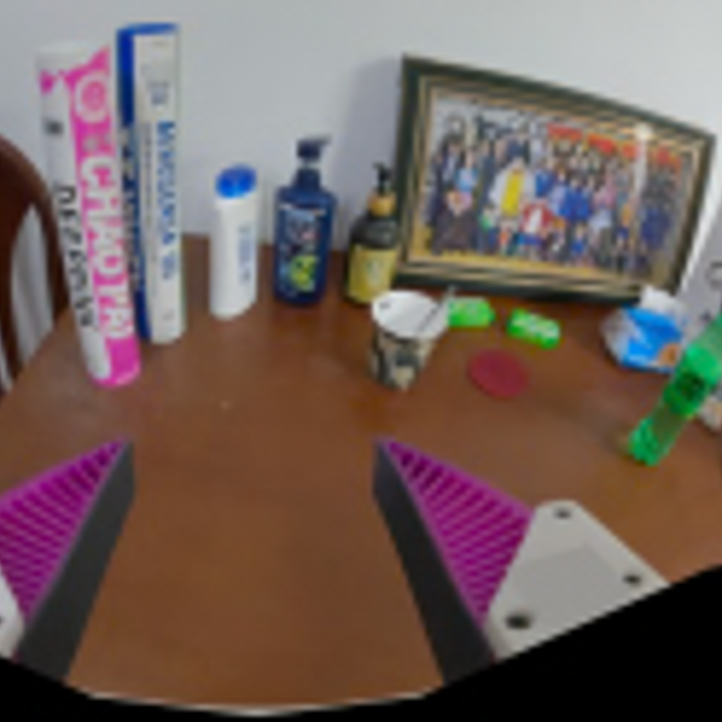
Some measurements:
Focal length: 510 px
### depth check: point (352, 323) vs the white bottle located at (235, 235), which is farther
Point (352, 323).

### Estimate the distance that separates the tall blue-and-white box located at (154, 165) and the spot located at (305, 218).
Approx. 22.5 centimetres.

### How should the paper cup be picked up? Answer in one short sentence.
Grip it gently by the sides and keep it upright so it isn't crushed or spilled.

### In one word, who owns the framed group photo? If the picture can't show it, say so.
Unknown

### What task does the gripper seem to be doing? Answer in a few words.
Reaching toward items on a table

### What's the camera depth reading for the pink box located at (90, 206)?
Approx. 40.8 centimetres.

